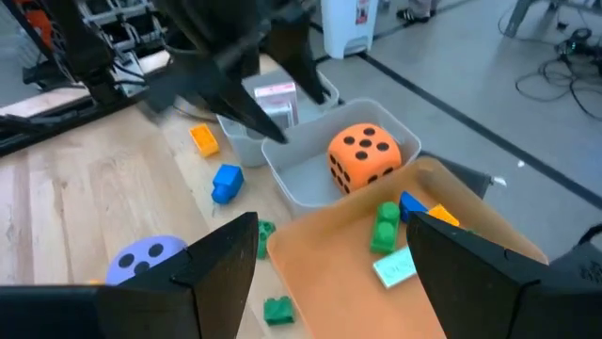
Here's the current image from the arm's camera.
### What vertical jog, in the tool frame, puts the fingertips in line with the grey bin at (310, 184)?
133 millimeters down.

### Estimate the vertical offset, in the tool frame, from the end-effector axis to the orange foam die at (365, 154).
67 millimeters down.

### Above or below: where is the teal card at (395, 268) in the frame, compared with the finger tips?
Below.

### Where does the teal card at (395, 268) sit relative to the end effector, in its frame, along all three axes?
104 millimeters to the right, 187 millimeters down, 210 millimeters forward.

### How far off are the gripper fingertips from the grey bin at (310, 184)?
Roughly 372 millimeters.

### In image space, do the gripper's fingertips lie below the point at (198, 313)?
No.

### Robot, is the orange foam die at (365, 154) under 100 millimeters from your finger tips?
No.

